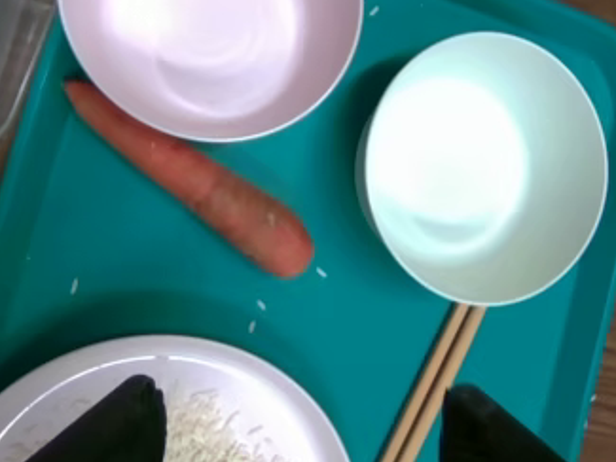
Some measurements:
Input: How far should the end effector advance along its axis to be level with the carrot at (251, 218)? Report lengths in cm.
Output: 16.1 cm
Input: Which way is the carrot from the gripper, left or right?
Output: Left
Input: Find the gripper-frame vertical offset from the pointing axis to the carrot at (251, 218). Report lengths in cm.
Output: 5.5 cm down
